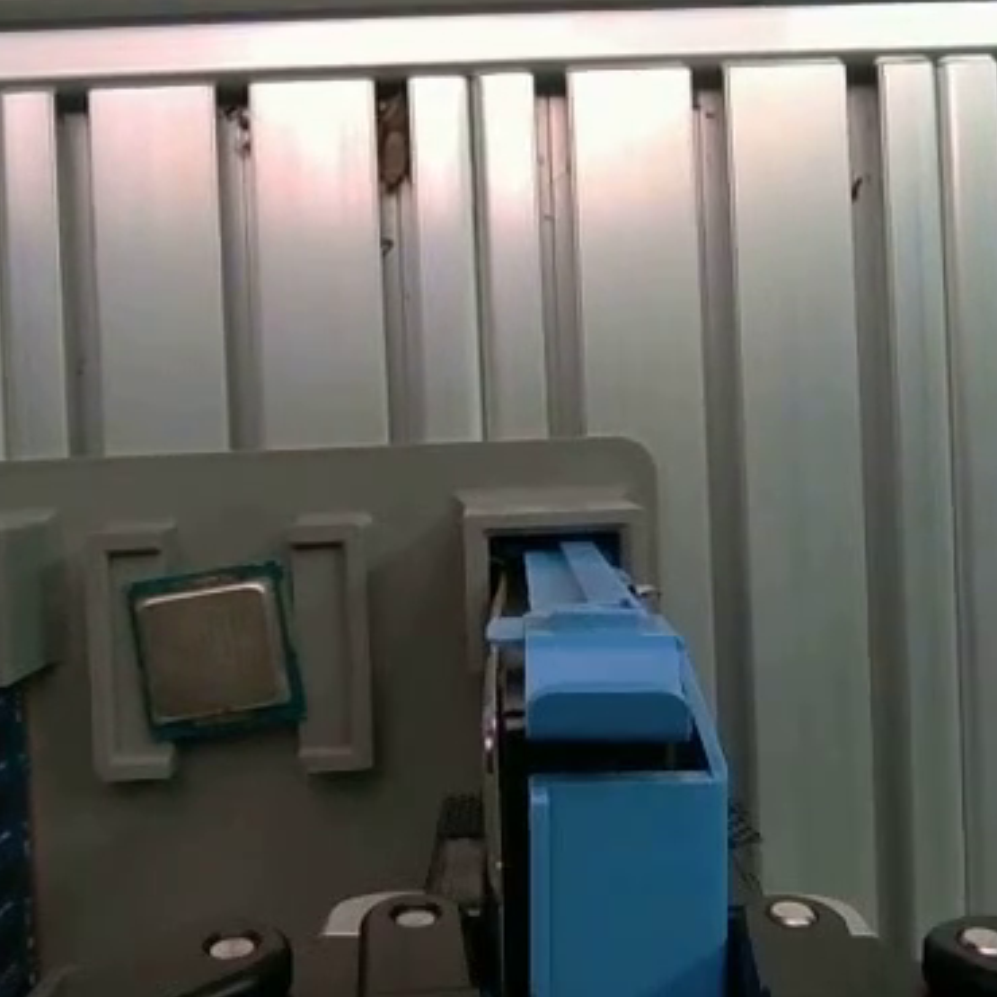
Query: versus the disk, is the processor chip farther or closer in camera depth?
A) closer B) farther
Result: B)
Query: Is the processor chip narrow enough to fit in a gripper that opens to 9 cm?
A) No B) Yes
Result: B)
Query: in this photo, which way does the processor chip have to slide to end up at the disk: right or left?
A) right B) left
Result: A)
